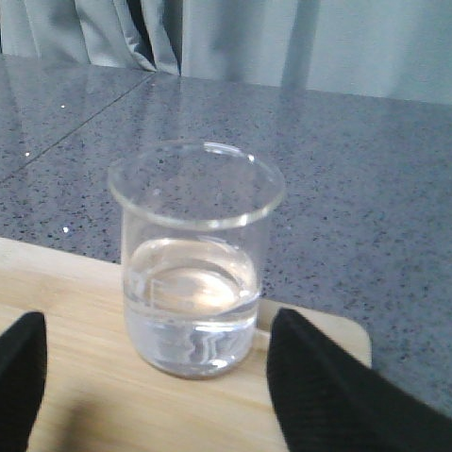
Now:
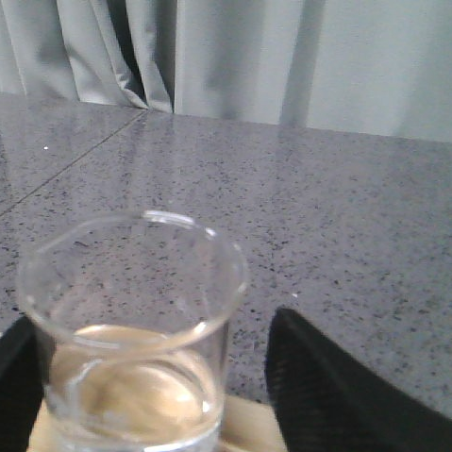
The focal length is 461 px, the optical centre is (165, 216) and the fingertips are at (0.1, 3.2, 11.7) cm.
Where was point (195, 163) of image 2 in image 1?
[202, 120]
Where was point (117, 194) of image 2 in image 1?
[131, 147]
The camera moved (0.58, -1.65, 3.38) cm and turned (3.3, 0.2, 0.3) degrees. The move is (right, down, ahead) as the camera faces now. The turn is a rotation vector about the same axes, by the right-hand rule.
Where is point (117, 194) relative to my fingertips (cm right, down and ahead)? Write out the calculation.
In image 1: (131, 147)
Lens distortion: small
Corrected for the turn = (131, 147) rotated by (-3.3, -0.2, -0.3) degrees = (129, 174)
Shift in y = 174 - 194 = -20 px
Pixels from centre = 174 - 216 = -42 px
Depth = (focal length * move down - pixels from centre * move ahead) / shift = (461 * (-1.65) - (-42) * 3.38) / (-20) = (-760.65 - (-141.96)) / (-20) = -618.69 / (-20) = 30.9 cm
Right of the camera = (x - centre x) * depth / focal length = (117 - 165) * 30.9 / 461 = -3.2 cm
Down from the camera = (y - centre y) * depth / focal length = (194 - 216) * 30.9 / 461 = -1.5 cm
Offset = (right, down, depth) - fingertips = (-3.2, -1.5, 30.9) - (0.1, 3.2, 11.7) = (-3.3, -4.7, 19.2) cm
Is that point where the fingertips would close? no
